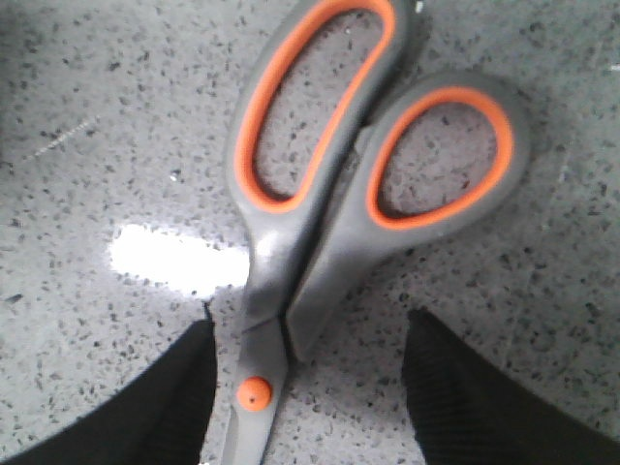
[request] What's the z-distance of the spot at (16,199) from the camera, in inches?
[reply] 5.8
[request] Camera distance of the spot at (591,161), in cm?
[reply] 12.9
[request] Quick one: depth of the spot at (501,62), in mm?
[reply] 130
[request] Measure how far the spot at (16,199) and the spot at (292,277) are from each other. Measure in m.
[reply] 0.090
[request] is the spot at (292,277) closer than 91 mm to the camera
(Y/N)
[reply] N
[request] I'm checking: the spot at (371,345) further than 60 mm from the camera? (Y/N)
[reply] Y
